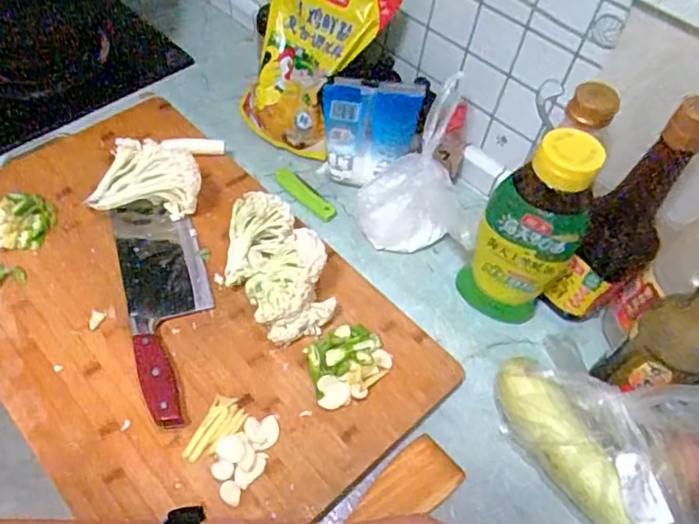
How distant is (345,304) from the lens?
2.075 ft

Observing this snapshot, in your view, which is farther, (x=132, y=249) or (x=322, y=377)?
(x=132, y=249)

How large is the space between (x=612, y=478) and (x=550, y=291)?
0.682ft

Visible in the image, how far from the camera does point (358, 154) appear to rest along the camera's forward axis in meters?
0.740

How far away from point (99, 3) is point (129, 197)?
36.7cm

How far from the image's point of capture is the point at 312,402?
566 millimetres

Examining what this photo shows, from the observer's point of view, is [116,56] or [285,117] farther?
[116,56]

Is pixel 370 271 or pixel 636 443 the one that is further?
pixel 370 271

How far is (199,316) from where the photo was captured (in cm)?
60.7

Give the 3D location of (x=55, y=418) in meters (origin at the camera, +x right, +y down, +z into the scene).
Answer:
(-0.276, 0.148, 0.533)

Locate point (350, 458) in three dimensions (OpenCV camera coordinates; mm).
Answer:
(1, 183, 546)

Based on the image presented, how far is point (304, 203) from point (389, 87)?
174mm

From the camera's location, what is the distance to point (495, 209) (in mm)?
572

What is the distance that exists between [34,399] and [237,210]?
11.04 inches

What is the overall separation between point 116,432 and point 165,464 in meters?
0.057

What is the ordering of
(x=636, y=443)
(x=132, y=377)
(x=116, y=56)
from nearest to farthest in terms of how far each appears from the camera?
1. (x=636, y=443)
2. (x=132, y=377)
3. (x=116, y=56)

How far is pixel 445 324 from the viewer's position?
2.174ft

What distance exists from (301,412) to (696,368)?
0.341m

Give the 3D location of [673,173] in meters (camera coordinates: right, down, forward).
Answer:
(0.274, -0.075, 0.519)

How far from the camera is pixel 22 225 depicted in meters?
0.640

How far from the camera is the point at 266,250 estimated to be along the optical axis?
2.156ft

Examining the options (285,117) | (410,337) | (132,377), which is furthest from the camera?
(285,117)

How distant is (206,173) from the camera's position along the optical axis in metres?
0.724
